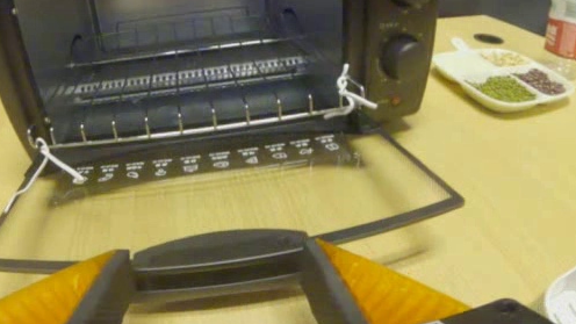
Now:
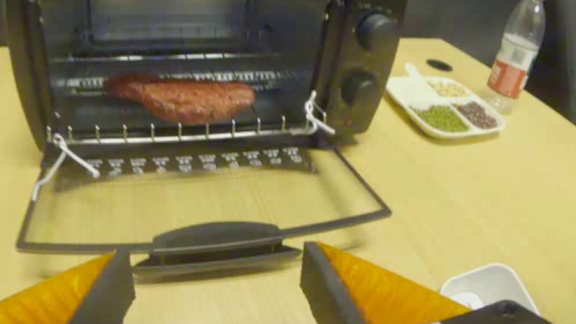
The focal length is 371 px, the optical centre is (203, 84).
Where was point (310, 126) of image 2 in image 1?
[345, 103]
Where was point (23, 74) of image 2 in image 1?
[1, 73]
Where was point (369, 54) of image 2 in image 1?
[405, 10]
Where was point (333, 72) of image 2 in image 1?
[366, 38]
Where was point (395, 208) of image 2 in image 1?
[467, 195]
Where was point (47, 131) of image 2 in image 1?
[29, 136]
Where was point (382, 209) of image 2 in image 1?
[451, 198]
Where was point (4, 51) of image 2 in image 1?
hidden
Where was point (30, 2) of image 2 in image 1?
out of view
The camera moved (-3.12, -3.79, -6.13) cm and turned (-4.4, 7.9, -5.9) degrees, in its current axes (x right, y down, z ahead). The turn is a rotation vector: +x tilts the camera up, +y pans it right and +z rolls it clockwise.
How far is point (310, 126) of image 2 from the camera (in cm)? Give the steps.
Same point in image 1: (345, 103)
Lens distortion: too large to triangulate
Depth by eye: about 35.1 cm
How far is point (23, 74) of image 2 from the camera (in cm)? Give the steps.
Same point in image 1: (1, 73)
Lens distortion: too large to triangulate
Depth by eye: about 30.2 cm
